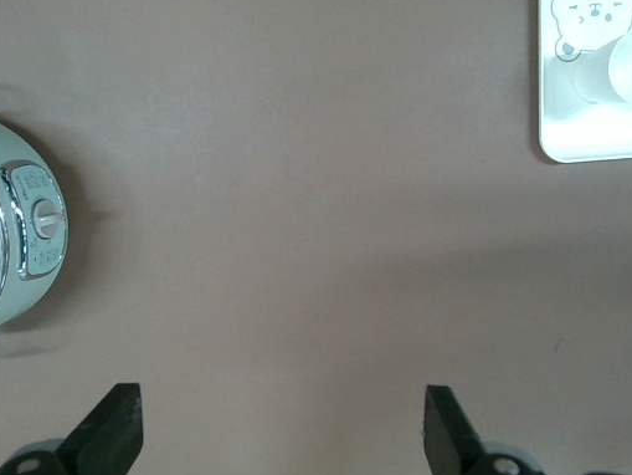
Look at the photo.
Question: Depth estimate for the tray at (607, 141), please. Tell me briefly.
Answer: About 571 mm.

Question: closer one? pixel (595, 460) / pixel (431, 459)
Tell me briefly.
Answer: Pixel (431, 459) is closer.

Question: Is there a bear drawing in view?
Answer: Yes, there is a bear drawing at the top right.

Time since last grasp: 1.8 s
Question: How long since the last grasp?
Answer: It has been 1.8 s since the last grasp.

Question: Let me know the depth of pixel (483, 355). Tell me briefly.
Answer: I'd estimate 617 mm.

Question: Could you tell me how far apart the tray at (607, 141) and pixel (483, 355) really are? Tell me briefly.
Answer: That's roughly 301 mm.

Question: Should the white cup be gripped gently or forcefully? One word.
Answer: Gently

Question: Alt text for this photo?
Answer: A plain surface seen from above, with a rounded appliance at the left, a white tray at the top right and black gripper fingers at the bottom.

